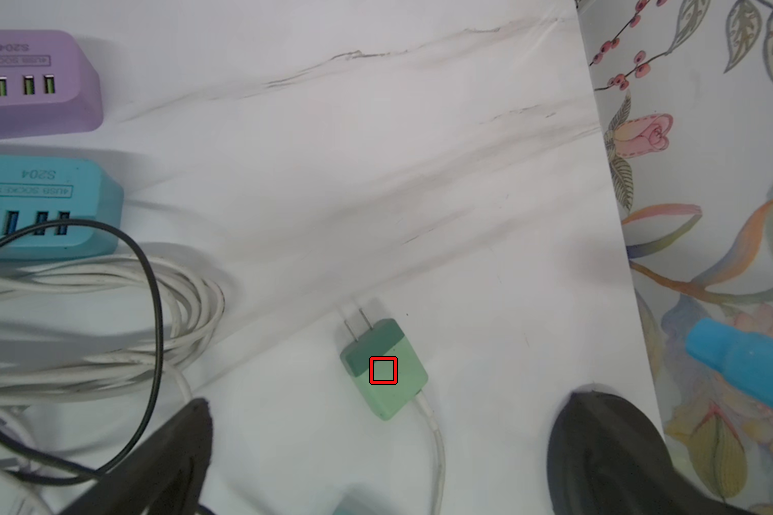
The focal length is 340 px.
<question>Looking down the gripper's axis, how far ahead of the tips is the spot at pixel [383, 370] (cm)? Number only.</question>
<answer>9.4</answer>
